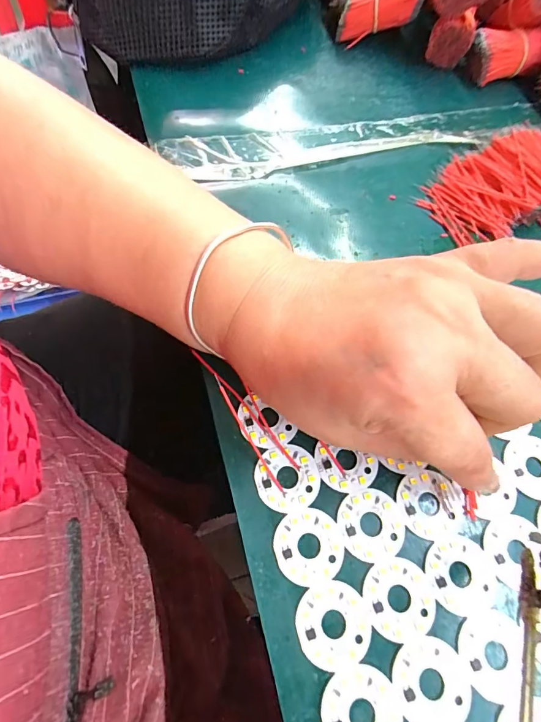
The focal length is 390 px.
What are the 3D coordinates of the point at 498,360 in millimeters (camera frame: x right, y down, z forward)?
(78, 0, 134)

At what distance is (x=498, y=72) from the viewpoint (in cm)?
33.7

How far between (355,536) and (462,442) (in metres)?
0.073

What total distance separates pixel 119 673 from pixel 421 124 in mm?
433

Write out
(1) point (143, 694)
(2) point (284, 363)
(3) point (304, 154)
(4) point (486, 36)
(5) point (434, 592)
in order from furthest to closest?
(4) point (486, 36) → (3) point (304, 154) → (1) point (143, 694) → (5) point (434, 592) → (2) point (284, 363)

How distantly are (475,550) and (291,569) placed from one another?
0.086 meters

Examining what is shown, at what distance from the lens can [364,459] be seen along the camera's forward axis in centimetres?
19.8

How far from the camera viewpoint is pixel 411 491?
193mm

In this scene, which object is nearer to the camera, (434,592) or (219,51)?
(434,592)

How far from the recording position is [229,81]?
323 mm

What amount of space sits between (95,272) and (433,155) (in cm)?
26.1

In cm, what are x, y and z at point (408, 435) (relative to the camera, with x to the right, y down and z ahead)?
(4.8, 2.6, 13.7)

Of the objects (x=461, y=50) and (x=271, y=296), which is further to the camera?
(x=461, y=50)

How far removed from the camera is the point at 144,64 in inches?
12.41

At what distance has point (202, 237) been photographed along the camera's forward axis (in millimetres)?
175

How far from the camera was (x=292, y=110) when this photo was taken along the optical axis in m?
0.309

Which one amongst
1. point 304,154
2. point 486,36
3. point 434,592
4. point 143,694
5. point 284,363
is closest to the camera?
point 284,363

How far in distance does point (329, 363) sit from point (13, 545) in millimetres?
135

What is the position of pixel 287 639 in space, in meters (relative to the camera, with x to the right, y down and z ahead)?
(0.007, 0.114, 0.164)

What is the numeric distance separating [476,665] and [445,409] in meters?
0.116

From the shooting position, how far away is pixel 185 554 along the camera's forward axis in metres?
0.307

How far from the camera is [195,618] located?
0.949 feet
